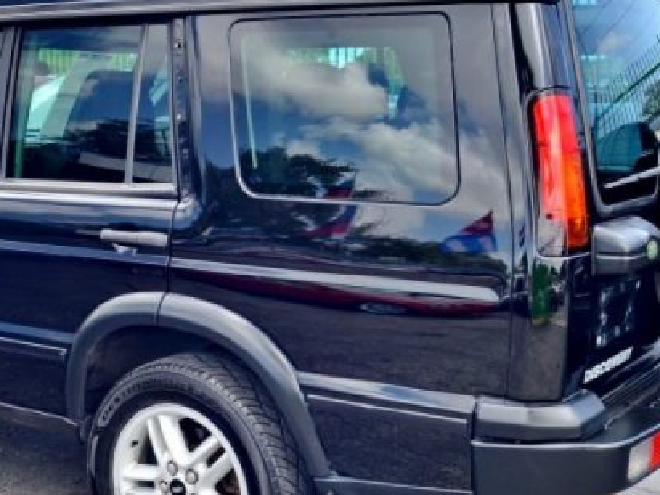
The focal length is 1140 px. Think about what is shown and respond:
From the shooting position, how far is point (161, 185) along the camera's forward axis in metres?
3.40

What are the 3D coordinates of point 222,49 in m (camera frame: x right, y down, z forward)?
(-0.31, -0.57, 3.29)

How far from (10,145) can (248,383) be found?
4.02 ft

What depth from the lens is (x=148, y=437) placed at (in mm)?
3487

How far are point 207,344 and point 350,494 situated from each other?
0.62 meters

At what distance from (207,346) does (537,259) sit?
3.51ft

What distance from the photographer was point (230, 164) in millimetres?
3249

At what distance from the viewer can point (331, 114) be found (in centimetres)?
311

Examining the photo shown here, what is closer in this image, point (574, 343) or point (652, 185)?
point (574, 343)

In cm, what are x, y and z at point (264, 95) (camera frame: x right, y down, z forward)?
(-19, -43, 324)

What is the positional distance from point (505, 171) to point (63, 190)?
58.3 inches

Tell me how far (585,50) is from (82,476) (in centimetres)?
257

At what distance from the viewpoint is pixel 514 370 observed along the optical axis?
9.31 ft

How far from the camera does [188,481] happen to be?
336cm

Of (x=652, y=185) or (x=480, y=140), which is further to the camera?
(x=652, y=185)

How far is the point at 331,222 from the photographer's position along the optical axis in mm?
3058

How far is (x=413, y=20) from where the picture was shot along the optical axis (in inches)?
117

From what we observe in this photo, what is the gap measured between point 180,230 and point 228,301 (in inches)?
10.4

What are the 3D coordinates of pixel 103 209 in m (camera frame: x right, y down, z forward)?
(-0.69, -0.12, 3.46)

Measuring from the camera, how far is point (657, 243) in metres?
3.18
